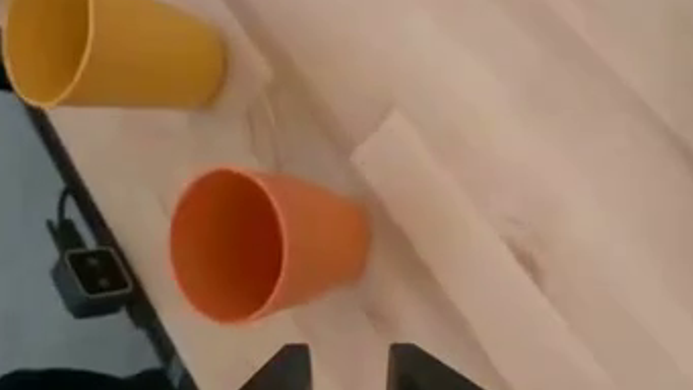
In the gripper frame, the vertical correction needed to align with the yellow cup at pixel (104, 49) is 4 centimeters up.
The forward offset of the red-orange cup at pixel (248, 279) from the gripper's fingertips along the gripper's axis is 25 centimeters.
Relative to the gripper, the yellow cup at pixel (104, 49) is on the left.
Along the tool axis, the yellow cup at pixel (104, 49) sits beyond the tool tip by 28 centimeters.
